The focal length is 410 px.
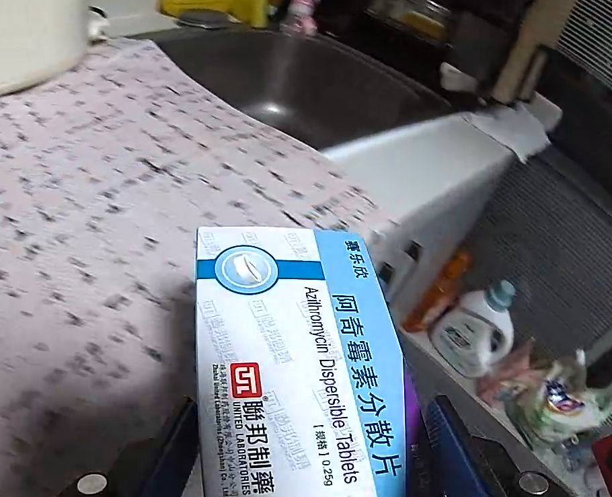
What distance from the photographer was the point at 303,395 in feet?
0.354

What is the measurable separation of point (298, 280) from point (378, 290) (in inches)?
1.09

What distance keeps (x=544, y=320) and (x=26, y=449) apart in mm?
958

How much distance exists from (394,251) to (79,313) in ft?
1.043

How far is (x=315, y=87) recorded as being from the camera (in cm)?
65.4

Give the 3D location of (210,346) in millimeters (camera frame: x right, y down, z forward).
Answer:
(-28, 27, 114)

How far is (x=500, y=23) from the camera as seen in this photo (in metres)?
0.463

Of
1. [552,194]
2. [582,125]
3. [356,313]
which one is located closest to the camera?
[356,313]

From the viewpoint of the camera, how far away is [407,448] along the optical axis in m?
0.103

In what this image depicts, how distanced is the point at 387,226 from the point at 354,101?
37.9 cm

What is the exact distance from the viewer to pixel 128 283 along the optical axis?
214 millimetres

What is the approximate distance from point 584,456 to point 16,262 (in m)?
1.110

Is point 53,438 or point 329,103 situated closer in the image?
point 53,438

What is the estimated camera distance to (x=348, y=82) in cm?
62.0

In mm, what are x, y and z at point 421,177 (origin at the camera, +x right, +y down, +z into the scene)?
(107, -69, 376)

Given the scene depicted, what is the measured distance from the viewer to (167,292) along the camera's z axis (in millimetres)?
216

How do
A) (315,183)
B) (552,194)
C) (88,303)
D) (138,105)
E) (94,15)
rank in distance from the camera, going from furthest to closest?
(552,194), (94,15), (138,105), (315,183), (88,303)

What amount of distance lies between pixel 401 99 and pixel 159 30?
0.367 metres

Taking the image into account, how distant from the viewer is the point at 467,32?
520 mm

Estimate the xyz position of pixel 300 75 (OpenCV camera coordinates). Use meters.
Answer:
(-0.010, -0.292, 0.655)

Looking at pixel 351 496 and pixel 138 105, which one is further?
pixel 138 105

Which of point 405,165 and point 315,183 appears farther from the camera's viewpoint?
point 405,165

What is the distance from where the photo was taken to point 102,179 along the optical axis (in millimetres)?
269
